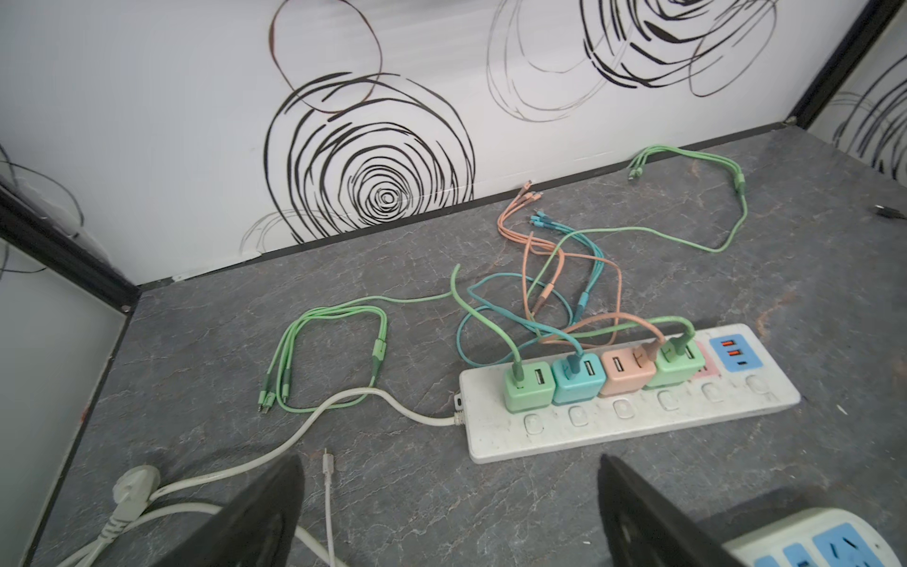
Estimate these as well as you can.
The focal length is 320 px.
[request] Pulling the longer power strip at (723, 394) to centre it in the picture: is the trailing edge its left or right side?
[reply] right
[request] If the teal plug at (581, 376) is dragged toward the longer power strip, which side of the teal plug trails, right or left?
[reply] left
